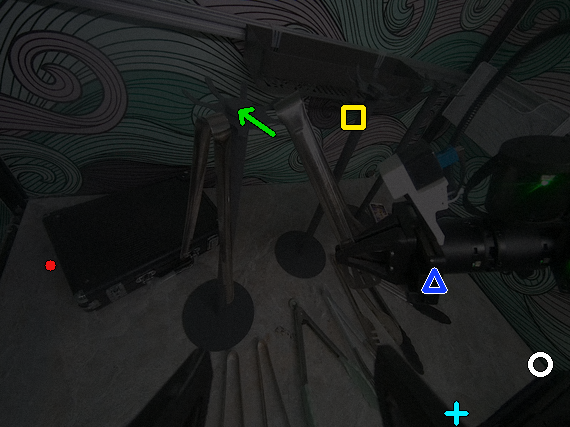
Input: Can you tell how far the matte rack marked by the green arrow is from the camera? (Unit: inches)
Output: Along the camera's viewing axis, the matte rack marked by the green arrow is 8.2 inches out.
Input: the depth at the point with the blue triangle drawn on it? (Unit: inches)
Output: Seen from the camera, the point with the blue triangle drawn on it lies at a depth of 9.1 inches.
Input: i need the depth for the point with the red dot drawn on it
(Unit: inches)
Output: The range from the camera to the point with the red dot drawn on it is 19.0 inches.
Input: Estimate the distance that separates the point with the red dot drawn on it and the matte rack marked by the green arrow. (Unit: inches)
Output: The distance from the point with the red dot drawn on it to the matte rack marked by the green arrow is 20.9 inches.
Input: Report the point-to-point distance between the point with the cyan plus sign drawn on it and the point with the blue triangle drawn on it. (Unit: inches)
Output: The distance of the point with the cyan plus sign drawn on it from the point with the blue triangle drawn on it is about 17.8 inches.
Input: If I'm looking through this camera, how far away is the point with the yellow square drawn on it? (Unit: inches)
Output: The distance from the camera to the point with the yellow square drawn on it is 30.4 inches.
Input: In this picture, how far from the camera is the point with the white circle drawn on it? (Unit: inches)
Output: The picture puts the point with the white circle drawn on it at a depth of 23.1 inches.
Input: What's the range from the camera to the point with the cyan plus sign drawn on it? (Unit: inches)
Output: The z-distance from the camera to the point with the cyan plus sign drawn on it is 18.6 inches.
